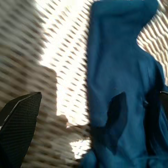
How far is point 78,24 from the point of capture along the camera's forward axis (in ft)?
0.426

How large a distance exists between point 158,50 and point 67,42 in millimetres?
121

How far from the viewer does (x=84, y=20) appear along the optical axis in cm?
13.3

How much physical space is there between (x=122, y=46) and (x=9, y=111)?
120 mm

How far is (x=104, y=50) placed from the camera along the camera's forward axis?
5.43 inches

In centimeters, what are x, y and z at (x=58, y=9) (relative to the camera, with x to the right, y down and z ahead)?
(-2.2, -6.5, 11.8)

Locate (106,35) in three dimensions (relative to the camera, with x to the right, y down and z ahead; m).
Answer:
(0.023, -0.049, 0.138)

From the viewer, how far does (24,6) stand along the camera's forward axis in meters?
0.103

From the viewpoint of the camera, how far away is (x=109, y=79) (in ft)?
0.444

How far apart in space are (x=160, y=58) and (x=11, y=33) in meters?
0.171

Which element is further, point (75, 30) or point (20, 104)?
point (75, 30)

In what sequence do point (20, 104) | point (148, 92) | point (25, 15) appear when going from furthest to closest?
point (148, 92) → point (25, 15) → point (20, 104)

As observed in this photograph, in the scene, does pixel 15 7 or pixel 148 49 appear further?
pixel 148 49

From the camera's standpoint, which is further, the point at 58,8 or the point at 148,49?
the point at 148,49

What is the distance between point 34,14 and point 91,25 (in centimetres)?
5.3

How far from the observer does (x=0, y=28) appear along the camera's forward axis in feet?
0.312

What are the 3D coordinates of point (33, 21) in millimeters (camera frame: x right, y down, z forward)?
(-40, -49, 108)

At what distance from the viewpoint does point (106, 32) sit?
138mm

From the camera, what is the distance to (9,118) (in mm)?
65

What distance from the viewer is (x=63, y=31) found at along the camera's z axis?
0.400 feet

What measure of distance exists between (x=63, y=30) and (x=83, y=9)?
1.28 inches

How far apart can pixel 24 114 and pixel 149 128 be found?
0.432 feet

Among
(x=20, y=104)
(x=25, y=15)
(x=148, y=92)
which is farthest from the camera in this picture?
(x=148, y=92)
